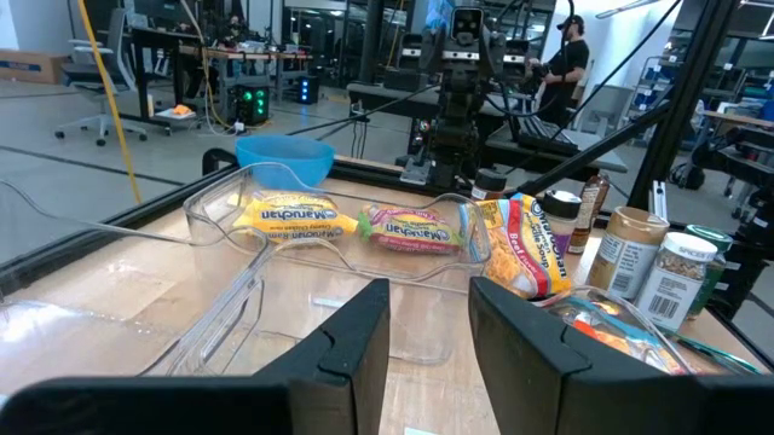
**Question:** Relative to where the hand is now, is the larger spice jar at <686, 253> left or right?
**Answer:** The larger spice jar at <686, 253> is positioned to the gripper's right.

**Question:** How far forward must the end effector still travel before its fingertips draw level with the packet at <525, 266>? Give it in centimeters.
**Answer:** Along the gripper's pointing direction, the packet at <525, 266> lies ahead of the fingertips by 27.9cm.

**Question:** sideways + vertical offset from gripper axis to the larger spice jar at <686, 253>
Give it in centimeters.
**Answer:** In the gripper's frame, pointing the fingers straight at the larger spice jar at <686, 253> calls for a shift of 28.7cm right and 10.7cm down.

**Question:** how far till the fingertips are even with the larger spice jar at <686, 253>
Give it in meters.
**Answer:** The axial distance from the jaws to the larger spice jar at <686, 253> is 0.261m.

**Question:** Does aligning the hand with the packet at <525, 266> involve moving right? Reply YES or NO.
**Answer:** YES

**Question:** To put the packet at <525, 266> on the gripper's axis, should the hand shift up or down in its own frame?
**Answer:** For pointing at the packet at <525, 266>, the required vertical shift in the gripper's own frame is down.

